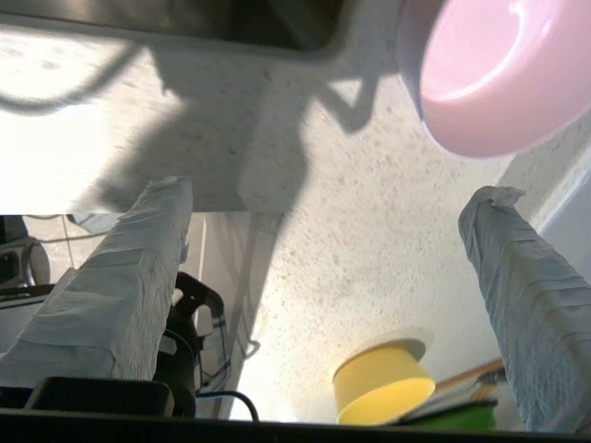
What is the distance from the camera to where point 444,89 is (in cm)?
23.6

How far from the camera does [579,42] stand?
0.213 m

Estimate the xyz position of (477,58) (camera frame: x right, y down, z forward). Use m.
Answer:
(0.106, -0.095, 0.229)

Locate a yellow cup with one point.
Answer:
(382, 384)

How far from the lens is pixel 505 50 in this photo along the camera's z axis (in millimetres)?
231

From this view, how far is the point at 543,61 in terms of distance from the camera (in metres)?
0.226

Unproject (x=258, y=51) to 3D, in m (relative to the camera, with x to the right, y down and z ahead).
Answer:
(-0.019, -0.084, 0.194)

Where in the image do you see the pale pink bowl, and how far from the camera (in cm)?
(511, 74), 23.5 cm

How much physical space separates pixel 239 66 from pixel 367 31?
2.70 inches

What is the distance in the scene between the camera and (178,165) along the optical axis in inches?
8.62

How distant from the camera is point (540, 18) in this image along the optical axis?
8.68 inches

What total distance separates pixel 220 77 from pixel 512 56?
6.80 inches

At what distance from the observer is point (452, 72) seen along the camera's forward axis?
231 millimetres

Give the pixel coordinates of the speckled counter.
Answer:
(358, 245)

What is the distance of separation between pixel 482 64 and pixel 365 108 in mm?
75

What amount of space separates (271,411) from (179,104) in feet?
1.320
